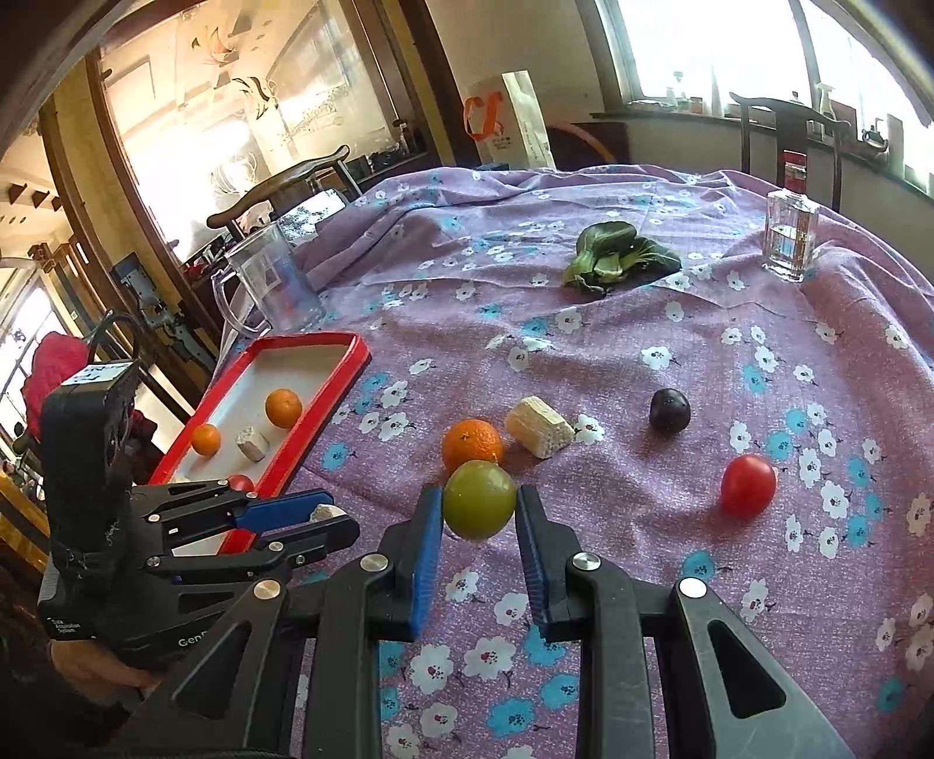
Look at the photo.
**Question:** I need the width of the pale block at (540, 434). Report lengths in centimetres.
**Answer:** 3.8

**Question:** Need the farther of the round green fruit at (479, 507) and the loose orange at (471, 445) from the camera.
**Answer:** loose orange

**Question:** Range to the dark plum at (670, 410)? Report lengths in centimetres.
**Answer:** 18.7

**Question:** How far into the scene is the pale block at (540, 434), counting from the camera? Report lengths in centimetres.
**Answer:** 19.8

